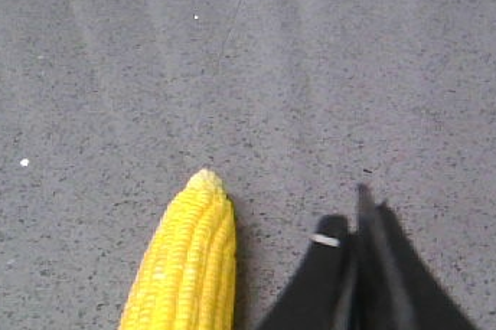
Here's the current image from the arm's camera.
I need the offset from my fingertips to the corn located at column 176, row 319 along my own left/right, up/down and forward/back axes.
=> About 7.8 centimeters to the left, 13.7 centimeters down and 15.2 centimeters forward.
